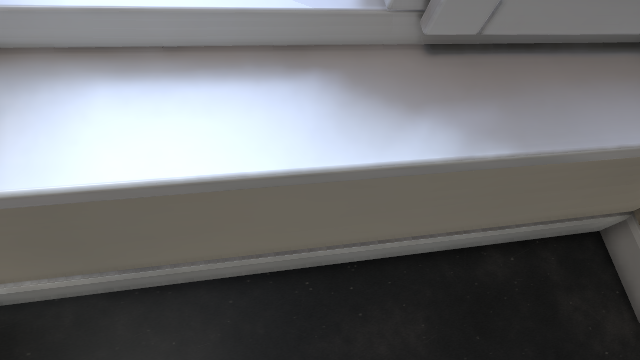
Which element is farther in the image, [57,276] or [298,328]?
[298,328]

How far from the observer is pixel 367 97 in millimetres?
454

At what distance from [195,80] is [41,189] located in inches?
6.35

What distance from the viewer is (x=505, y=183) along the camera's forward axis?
715 mm

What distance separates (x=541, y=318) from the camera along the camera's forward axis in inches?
39.71

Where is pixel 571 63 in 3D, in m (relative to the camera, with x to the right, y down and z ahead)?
(0.297, -0.138, 0.529)

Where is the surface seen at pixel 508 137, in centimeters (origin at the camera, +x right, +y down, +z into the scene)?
(19.6, -4.4, 46.5)

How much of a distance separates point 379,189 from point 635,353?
82.0cm

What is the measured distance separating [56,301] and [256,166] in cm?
67.6

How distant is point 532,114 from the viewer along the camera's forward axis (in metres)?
0.484

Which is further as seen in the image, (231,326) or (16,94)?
(231,326)

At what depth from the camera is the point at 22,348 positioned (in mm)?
808

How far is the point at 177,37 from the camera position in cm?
42.6

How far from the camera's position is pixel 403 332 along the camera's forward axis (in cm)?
94.1

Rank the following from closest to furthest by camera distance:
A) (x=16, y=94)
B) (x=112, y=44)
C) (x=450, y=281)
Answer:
(x=16, y=94) < (x=112, y=44) < (x=450, y=281)

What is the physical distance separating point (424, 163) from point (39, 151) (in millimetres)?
340

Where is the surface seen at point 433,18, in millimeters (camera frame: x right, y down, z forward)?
(109, -155, 430)

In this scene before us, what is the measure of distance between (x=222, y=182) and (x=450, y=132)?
23.2cm

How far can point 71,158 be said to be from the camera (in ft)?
1.223

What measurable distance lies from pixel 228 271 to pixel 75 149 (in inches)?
21.45

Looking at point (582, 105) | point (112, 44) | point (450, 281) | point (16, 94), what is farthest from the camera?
point (450, 281)

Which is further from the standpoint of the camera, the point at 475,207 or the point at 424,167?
the point at 475,207

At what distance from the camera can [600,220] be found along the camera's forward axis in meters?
1.037
